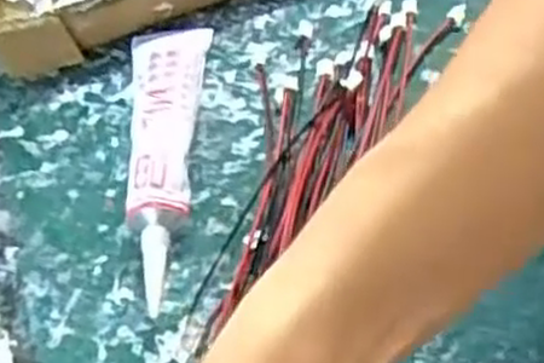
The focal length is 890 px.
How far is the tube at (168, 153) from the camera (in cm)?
37.7
